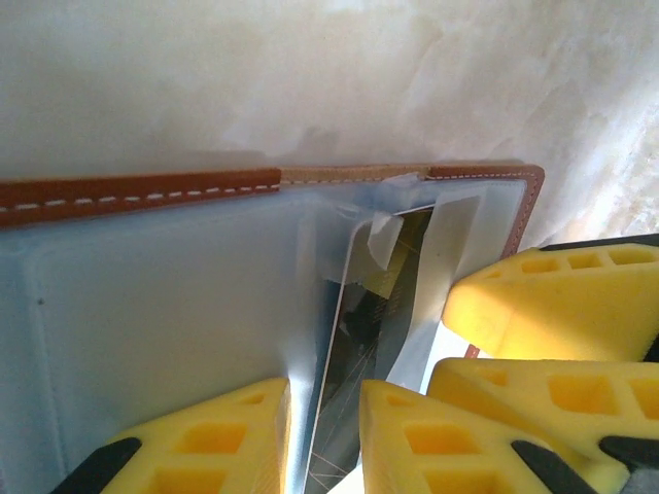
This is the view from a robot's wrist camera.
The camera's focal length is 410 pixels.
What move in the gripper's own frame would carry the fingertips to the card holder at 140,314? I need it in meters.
left by 0.029 metres / up by 0.035 metres / back by 0.017 metres
